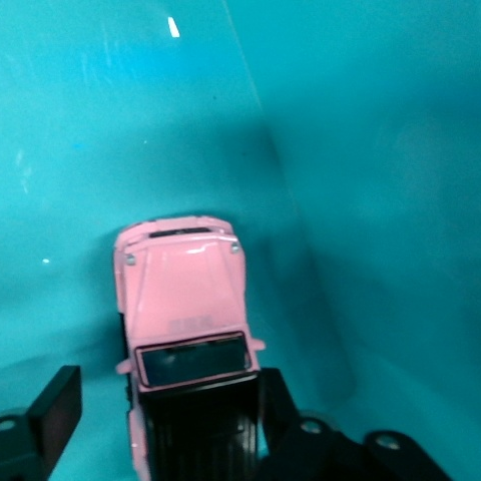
**How far do I need to slide sideways to line up with the turquoise bin at (342, 127) (inches)? Use a full sentence.**
To be in line with the turquoise bin at (342, 127), the fingertips should slide 2.3 inches right.

**How far does the camera sit from the pink jeep toy at (190, 366) (inches)? Use a full sentence.**
The z-distance from the camera to the pink jeep toy at (190, 366) is 5.6 inches.

**How far to the side of the end effector does the pink jeep toy at (190, 366) lie (inches)? Use a full sentence.**
I need to move sideways to line up with the pink jeep toy at (190, 366), and the move is 0.3 inches right.

